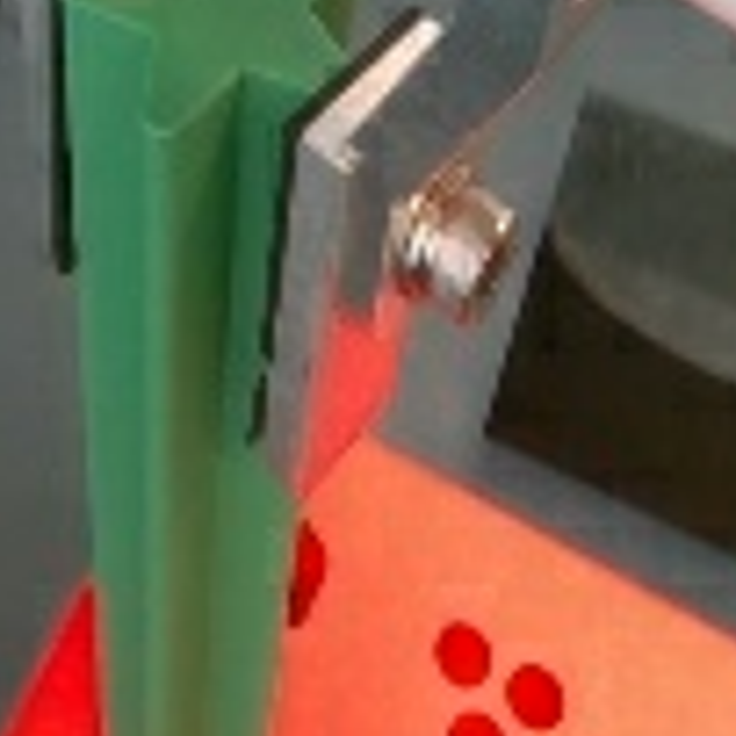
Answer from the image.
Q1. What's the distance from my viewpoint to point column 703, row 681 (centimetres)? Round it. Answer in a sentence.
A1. The distance from the camera to point column 703, row 681 comes out to 32 centimeters.

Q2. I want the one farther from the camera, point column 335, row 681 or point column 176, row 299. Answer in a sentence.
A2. Depth comparison of point column 335, row 681 and point column 176, row 299: the farther is point column 335, row 681.

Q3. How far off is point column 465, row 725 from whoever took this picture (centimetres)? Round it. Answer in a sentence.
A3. The distance from the camera to point column 465, row 725 is 30 centimeters.

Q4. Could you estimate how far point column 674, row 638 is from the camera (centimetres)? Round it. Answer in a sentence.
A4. Measured from the camera, point column 674, row 638 is 32 centimeters away.

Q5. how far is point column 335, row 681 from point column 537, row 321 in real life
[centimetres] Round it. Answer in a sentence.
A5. The actual distance between point column 537, row 321 and point column 335, row 681 is close to 12 centimeters.

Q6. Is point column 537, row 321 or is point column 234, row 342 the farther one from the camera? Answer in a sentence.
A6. Of point column 537, row 321 and point column 234, row 342, the one sitting further away is point column 537, row 321.

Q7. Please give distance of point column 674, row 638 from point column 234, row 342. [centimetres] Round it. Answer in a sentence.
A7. Point column 674, row 638 and point column 234, row 342 sit about 21 centimeters from each other.

